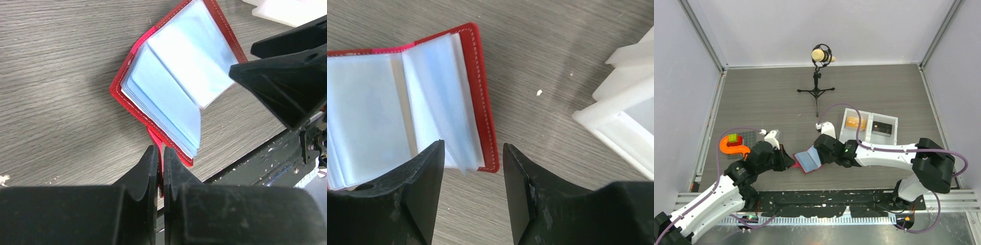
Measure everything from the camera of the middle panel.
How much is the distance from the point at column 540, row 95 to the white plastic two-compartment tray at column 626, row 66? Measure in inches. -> 2.4
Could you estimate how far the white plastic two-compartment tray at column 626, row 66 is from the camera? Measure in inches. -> 6.0
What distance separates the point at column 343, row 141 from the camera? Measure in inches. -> 6.1
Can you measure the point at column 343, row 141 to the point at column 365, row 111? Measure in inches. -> 1.0
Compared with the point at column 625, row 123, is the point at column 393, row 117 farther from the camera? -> Yep.
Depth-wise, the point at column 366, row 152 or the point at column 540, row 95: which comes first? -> point at column 366, row 152
